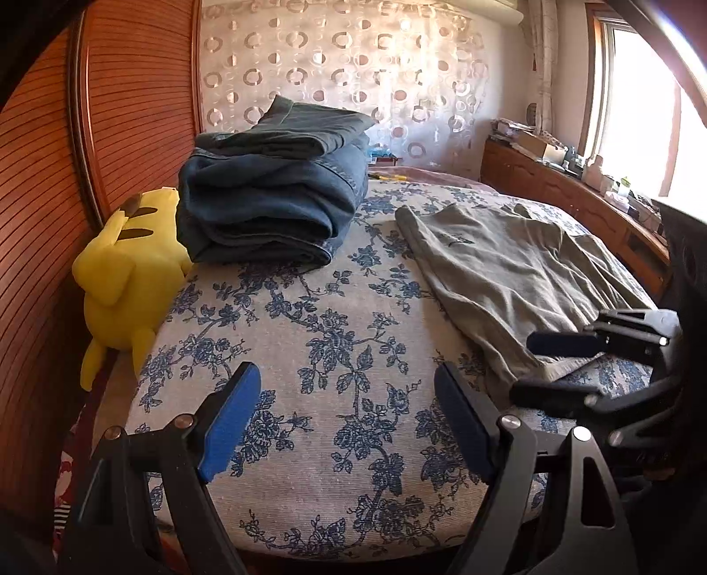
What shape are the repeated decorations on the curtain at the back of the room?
Round, mostly rings.
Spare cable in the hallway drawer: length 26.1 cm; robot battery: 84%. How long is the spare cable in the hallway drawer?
26.1 cm
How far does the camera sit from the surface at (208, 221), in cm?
18.3 cm.
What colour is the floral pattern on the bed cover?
The floral pattern is blue.
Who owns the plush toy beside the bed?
Can't tell from the photo.
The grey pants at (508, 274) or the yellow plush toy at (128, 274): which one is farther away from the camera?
The yellow plush toy.
